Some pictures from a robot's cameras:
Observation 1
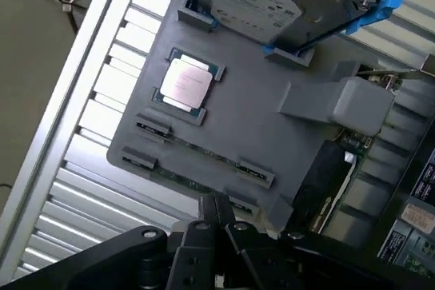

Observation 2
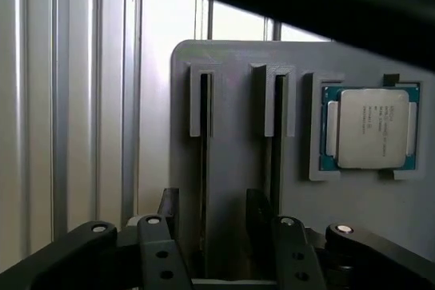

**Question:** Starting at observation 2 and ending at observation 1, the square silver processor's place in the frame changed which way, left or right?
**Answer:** Left

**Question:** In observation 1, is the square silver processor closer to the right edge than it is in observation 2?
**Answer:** No

